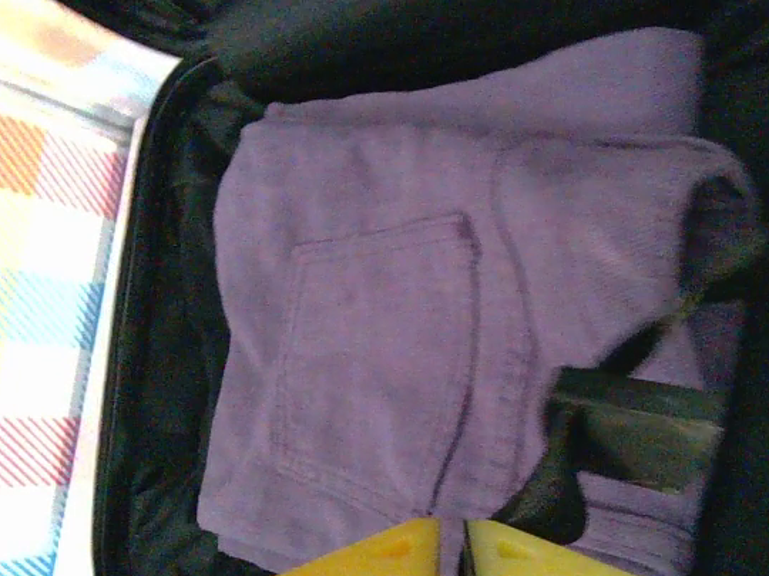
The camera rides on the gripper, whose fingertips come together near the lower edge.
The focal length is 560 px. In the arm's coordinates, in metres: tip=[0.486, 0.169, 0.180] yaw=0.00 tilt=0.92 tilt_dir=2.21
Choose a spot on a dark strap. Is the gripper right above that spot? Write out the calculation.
Dark strap: at (637, 423)
Spot straight below the gripper: (642, 514)
Offset right in the picture ~ 0.024 m
Offset up in the picture ~ 0.021 m
Picture right, in the arm's axes = (cos(yaw), sin(yaw)) = (cos(0.00), sin(0.00)) = (1.000, 0.000)
Picture up, in the arm's axes = (-sin(yaw), cos(yaw)) = (0.000, 1.000)
Move = offset right * picture right + offset up * picture up = 0.024 * (1.000, 0.000) + 0.021 * (0.000, 1.000) = (0.024, 0.021) m
Target = tip + move = (0.486, 0.169) + (0.024, 0.021) = (0.510, 0.190) m
Distance to move = sqrt(0.024**2 + 0.021**2) = 0.032 m
Lined up (within 0.02 m)? 0.032 >= 0.02, so no
